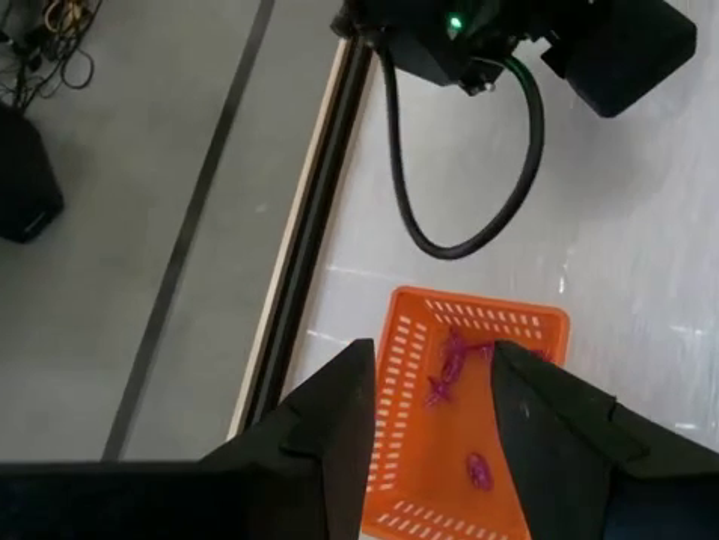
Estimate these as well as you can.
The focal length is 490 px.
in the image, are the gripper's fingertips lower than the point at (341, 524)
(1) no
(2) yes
1
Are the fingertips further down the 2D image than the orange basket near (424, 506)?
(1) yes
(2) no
2
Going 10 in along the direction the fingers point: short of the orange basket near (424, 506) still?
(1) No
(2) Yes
1
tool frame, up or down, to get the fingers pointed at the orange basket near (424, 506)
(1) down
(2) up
1
